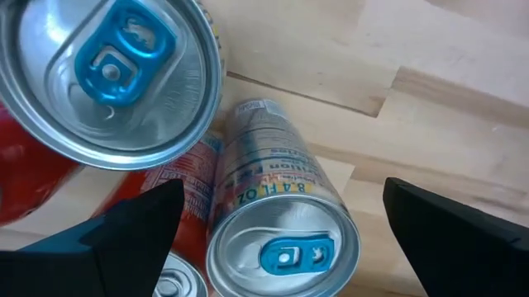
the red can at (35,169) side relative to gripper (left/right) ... left
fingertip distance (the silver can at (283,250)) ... 25mm
